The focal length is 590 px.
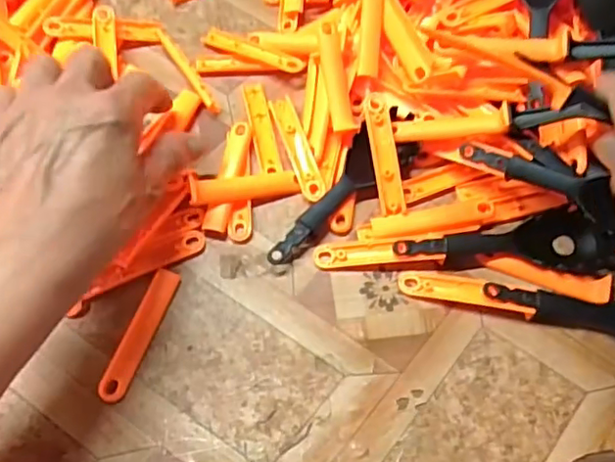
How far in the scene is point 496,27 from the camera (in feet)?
1.221

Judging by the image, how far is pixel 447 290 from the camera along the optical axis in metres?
0.339

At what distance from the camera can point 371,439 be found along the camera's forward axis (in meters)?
0.309

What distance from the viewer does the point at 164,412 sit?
1.020 ft

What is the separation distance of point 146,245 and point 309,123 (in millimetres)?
127

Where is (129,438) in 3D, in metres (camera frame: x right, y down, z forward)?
(-0.093, 0.108, 0.306)

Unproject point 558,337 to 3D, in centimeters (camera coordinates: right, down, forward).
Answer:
(14.3, 6.0, 33.5)

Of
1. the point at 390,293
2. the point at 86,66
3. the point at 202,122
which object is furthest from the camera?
the point at 202,122

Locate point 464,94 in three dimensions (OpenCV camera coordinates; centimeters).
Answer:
(9.9, -8.6, 37.1)

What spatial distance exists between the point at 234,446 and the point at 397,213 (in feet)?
0.526

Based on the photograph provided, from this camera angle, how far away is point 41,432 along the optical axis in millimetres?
306

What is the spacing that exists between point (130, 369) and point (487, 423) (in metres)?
0.194

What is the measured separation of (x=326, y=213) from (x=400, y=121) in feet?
0.253

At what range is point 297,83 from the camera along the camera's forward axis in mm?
402

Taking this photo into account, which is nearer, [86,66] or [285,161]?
[86,66]

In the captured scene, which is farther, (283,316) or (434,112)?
(434,112)

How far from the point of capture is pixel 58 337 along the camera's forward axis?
0.324 m

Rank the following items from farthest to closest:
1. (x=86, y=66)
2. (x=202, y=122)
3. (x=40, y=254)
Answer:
(x=202, y=122)
(x=86, y=66)
(x=40, y=254)

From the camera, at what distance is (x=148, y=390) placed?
0.316m

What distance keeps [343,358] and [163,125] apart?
0.181 metres

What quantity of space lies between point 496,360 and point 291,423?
11.9 centimetres

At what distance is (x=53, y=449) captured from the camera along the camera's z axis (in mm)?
302

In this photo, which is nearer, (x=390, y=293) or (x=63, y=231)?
(x=63, y=231)
